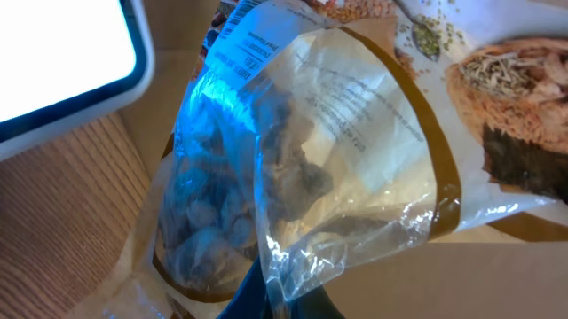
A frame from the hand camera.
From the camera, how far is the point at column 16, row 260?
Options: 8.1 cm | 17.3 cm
17.3 cm
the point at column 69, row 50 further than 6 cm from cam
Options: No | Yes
Yes
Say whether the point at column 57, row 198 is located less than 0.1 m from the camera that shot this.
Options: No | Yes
No
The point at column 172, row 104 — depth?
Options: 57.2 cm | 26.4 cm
26.4 cm
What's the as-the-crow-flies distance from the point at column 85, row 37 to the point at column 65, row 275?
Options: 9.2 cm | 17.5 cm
17.5 cm
